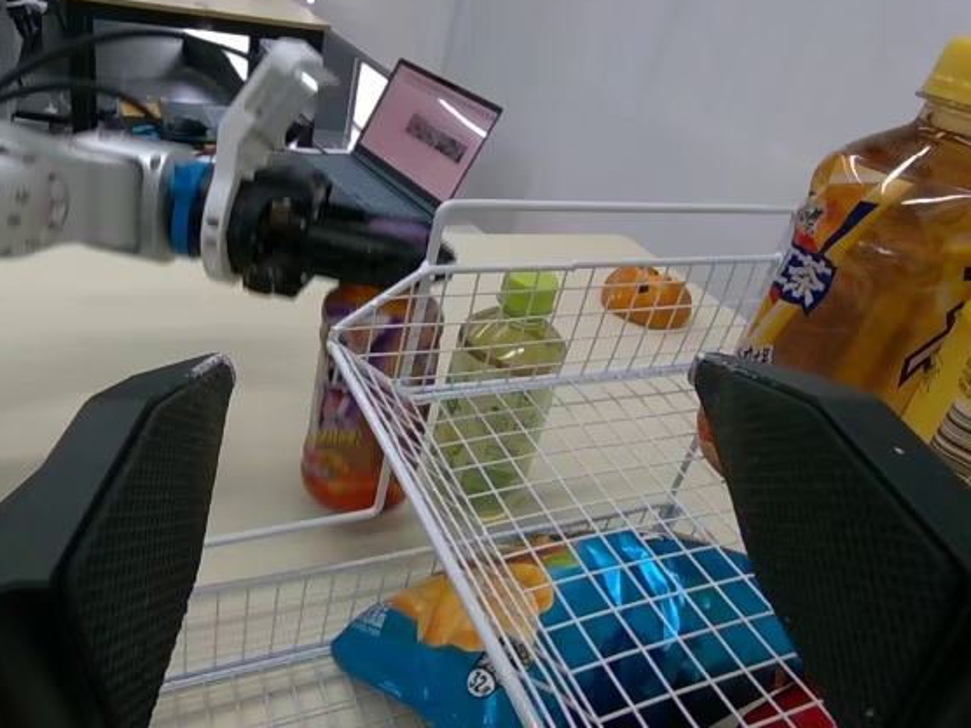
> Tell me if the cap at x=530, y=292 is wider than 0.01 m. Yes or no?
yes
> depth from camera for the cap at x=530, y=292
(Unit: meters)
0.335 m
